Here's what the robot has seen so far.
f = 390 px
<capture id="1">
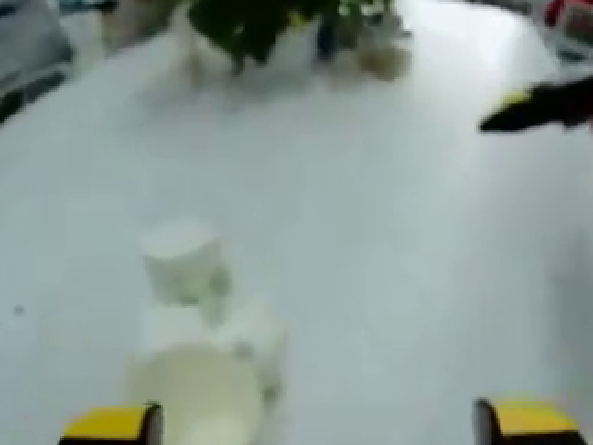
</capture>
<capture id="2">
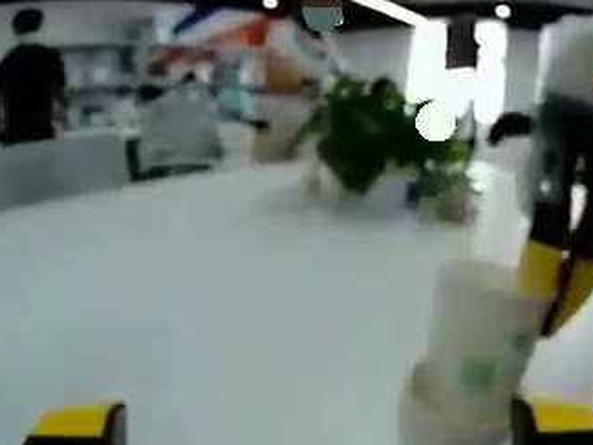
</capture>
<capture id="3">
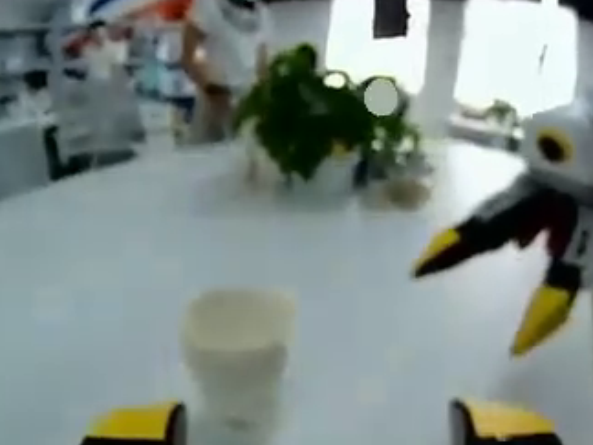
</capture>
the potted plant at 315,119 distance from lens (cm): 73
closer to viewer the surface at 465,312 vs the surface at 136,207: surface at 465,312
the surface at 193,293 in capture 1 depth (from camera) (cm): 25
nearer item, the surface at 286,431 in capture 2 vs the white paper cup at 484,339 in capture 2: white paper cup at 484,339 in capture 2
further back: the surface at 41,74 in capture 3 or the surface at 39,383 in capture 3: surface at 41,74 in capture 3
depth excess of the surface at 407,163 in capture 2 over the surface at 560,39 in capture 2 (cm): 68
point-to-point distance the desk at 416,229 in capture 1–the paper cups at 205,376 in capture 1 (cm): 25
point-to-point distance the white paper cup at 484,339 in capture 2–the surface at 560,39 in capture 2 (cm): 16
